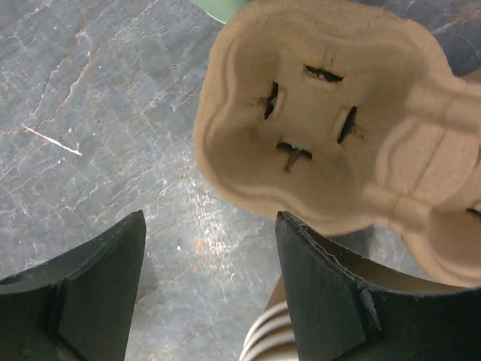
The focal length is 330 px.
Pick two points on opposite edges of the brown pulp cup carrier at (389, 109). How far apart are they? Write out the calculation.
True span ≈ 9.4 cm
Edges: (346, 232), (420, 26)
Span in pixels = sqrt((420 - 346)^2 + (232 - 26)^2) = 219 px
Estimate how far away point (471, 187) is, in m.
0.17
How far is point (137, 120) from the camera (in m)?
0.27
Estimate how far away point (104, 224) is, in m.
0.30
